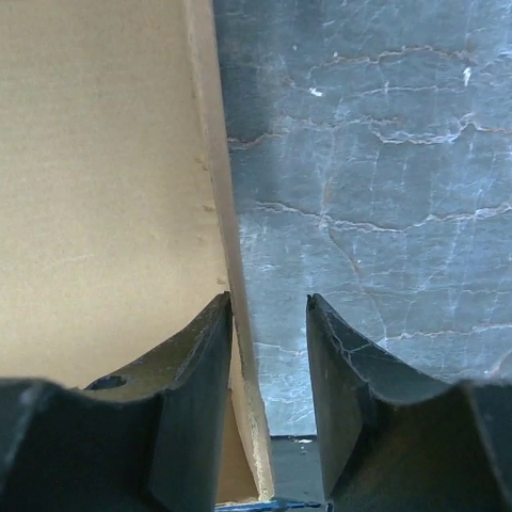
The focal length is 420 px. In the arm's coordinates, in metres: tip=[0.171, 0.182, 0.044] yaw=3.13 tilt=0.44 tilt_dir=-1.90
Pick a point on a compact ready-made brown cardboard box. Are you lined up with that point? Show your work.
Compact ready-made brown cardboard box: pixel (85, 229)
Spot straight below the gripper: (257, 257)
Error right in the image ≈ -0.067 m
Error up in the image ≈ 0.018 m
Image right, in the arm's axes = (cos(yaw), sin(yaw)) = (cos(3.13), sin(3.13)) = (-1.000, 0.012)
Image up, in the arm's axes = (-sin(yaw), cos(yaw)) = (-0.012, -1.000)
Move = error right × image right + error up × image up = -0.067 × (-1.000, 0.012) + 0.018 × (-0.012, -1.000) = (0.067, -0.019) m
New position = tip + move = (0.171, 0.182) + (0.067, -0.019) = (0.238, 0.163) m
Distance to move = √(0.067² + (-0.019)²) = 0.070 m
Lined up (within 0.02 m)? 0.070 ≥ 0.02, so no
